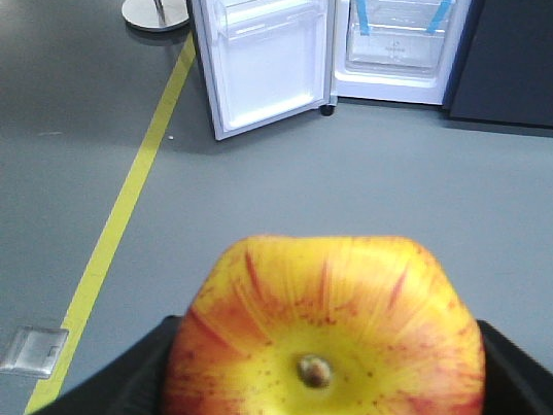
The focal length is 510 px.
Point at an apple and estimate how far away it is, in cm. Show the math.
Position in the image: (325, 367)
Edge pixels: (168, 363), (483, 363)
Apparent span = 483 - 168 = 315 px
Physical span ≈ 6.1 cm
Distance from the camera = focal length × physical span / apparent span = 510 × 6.1 / 315 = 9.9 cm
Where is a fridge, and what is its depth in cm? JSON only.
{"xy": [280, 58], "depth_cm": 138.0}
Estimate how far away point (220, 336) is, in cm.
9.7
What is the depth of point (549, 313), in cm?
124.8
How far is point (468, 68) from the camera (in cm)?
145.5
